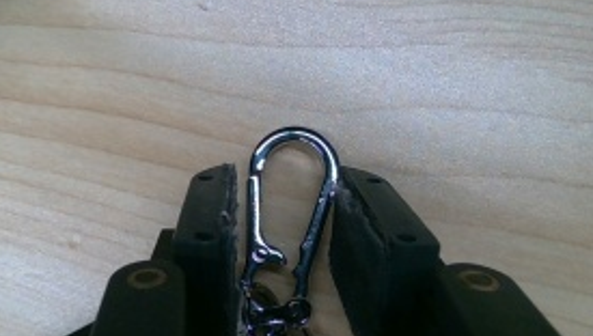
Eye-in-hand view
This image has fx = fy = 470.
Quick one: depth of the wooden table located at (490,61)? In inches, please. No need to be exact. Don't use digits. five inches
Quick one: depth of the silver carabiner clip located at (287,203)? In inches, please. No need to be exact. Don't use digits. five inches
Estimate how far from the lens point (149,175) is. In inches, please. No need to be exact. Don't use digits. five inches
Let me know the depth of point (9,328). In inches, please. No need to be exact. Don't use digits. four inches
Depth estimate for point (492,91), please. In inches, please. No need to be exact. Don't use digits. five inches
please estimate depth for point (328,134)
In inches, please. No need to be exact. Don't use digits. five inches
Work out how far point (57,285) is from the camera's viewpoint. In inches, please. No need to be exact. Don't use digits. four inches
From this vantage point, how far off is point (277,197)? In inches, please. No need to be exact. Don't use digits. five inches
